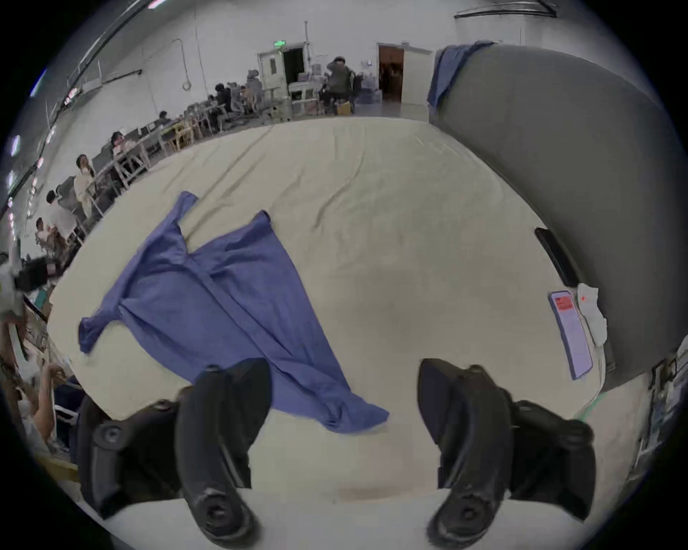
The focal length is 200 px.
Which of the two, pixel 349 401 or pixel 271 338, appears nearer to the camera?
pixel 349 401

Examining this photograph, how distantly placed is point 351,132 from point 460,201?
1.909ft

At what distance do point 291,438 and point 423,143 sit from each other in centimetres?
90.0

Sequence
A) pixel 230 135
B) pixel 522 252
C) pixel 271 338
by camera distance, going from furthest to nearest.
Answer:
pixel 230 135 > pixel 522 252 > pixel 271 338

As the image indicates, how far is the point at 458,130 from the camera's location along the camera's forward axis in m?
0.66

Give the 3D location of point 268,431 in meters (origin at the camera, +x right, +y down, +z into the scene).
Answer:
(-0.079, 0.164, 0.163)

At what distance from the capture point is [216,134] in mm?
3316

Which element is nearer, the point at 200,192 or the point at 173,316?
the point at 173,316

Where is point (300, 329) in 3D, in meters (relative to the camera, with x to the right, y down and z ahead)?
(-0.052, 0.066, 0.234)

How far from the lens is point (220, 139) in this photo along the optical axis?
0.91 meters

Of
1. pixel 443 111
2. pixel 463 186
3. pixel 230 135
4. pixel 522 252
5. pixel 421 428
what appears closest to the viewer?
pixel 421 428

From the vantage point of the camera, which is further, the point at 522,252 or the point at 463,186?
the point at 463,186

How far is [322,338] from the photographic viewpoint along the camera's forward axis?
228 millimetres

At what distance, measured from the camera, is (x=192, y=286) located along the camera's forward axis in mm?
273

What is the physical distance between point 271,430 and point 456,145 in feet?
3.31

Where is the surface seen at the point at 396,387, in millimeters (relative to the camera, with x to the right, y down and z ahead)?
(56, 119, 190)

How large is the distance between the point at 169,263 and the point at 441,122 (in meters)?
1.23

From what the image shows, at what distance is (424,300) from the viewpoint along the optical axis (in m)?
0.25

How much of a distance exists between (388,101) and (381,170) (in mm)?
6828

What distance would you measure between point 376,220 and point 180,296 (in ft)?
1.20

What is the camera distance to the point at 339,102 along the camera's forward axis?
115.12 inches

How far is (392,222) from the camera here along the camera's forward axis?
348mm

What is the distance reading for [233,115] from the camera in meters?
3.10
